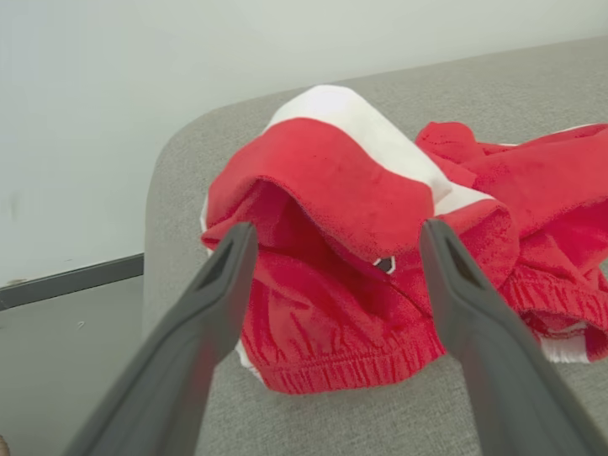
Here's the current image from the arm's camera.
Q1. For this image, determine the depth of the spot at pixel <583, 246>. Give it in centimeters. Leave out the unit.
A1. 17.7

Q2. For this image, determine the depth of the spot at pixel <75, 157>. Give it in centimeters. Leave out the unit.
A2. 53.1

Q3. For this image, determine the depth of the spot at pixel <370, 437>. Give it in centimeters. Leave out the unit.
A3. 14.7

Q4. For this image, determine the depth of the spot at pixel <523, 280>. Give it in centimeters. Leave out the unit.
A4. 15.7

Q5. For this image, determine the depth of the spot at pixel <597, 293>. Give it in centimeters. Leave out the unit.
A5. 15.3

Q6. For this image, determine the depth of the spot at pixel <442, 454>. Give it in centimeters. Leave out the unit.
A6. 13.9

